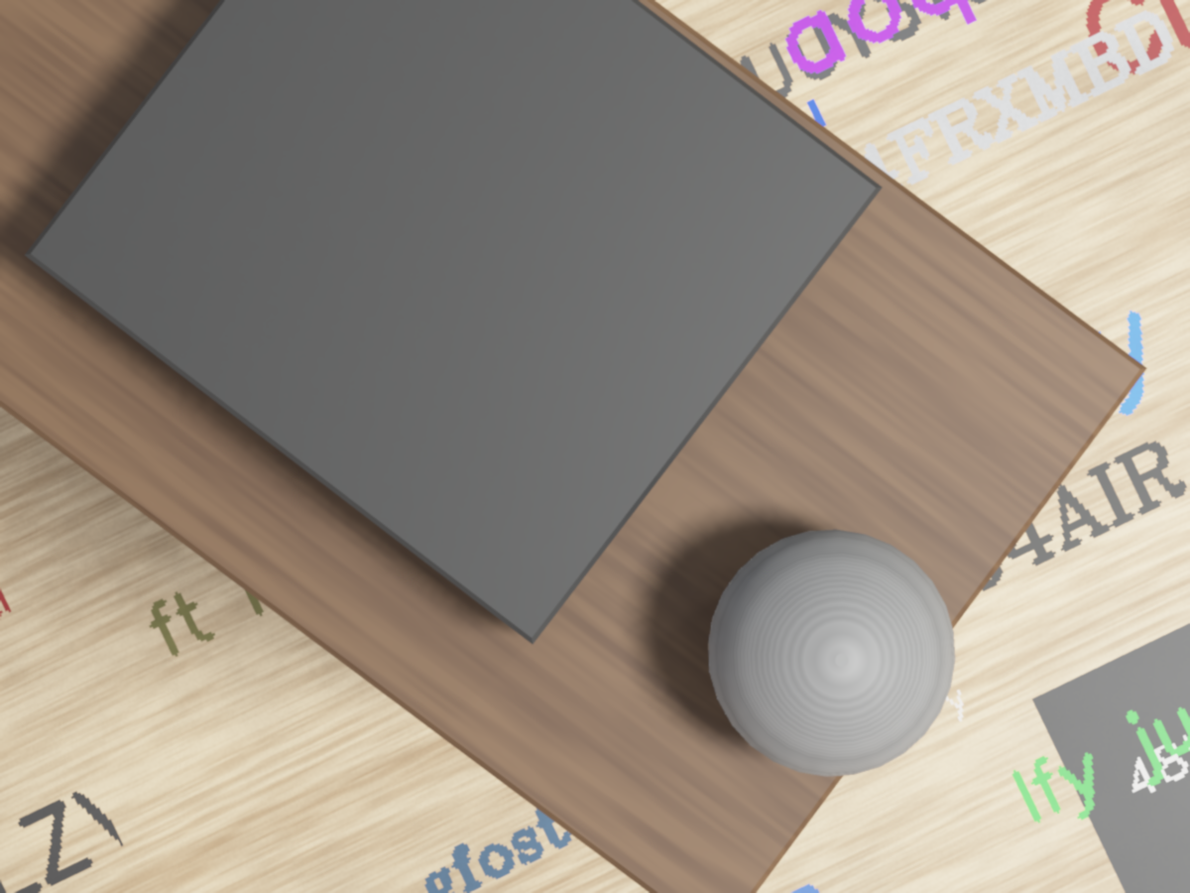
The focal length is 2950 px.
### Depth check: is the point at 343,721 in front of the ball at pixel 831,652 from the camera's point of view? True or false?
False.

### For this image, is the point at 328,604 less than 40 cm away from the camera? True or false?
False.

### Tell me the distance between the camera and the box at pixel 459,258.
~47.2 cm.

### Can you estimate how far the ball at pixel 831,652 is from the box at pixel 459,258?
~8.6 cm.

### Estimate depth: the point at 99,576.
~81.4 cm.

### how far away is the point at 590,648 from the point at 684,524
~2.6 cm.

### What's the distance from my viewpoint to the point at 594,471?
~47.1 cm.

